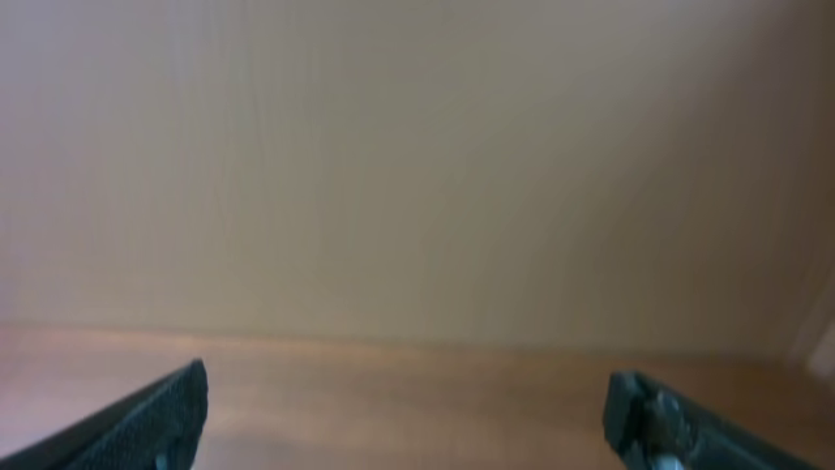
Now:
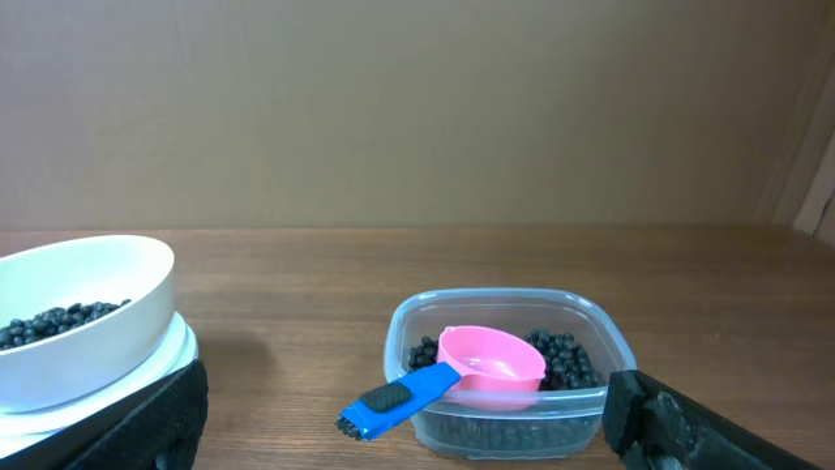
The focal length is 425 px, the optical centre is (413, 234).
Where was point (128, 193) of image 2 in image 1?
[151, 300]
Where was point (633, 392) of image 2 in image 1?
on the gripper
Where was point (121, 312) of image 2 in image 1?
out of view
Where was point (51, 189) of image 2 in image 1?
[81, 293]
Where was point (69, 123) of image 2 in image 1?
[98, 240]
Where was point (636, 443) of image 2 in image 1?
on the gripper
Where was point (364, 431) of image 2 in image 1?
out of view
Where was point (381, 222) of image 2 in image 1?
[390, 337]
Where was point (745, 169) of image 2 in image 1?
[756, 309]
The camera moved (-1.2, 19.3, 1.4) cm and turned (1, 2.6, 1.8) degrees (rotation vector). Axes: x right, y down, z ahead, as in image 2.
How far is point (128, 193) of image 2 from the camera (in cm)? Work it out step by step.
In image 1: (151, 300)
Lens distortion: small
Corrected for the turn = (151, 300) rotated by (-1, -2.6, -1.8) degrees = (125, 318)
Parallax in y = 318 - 193 = 125 px
Pixels from centre = 318 - 234 = 84 px
Depth = (focal length · move down - pixels from centre · move ahead) / parallax = (425 · 19.3 - 84 · 1.4) / 125 = (8202.5 - 117.6) / 125 = 8084.9 / 125 = 64.7 cm
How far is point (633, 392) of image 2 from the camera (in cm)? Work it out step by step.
In image 1: it moves with the camera, so can't triangulate
Estimated depth ≈ 8.7 cm
